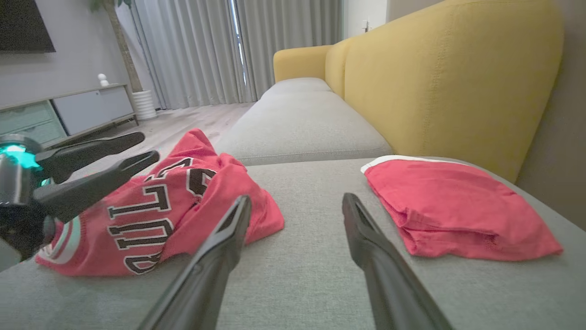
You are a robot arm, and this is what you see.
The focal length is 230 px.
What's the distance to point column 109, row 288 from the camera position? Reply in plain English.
Roughly 0.22 m.

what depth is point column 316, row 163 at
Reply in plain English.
Maybe 0.46 m.

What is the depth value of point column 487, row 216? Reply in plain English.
About 0.23 m.

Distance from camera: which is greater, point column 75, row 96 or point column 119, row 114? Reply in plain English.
Point column 119, row 114, by depth.

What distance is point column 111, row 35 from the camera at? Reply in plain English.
2.76 m or so.

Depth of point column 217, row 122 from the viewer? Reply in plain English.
About 2.54 m.

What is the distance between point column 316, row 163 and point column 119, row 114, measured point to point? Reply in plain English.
It's about 2.90 m.

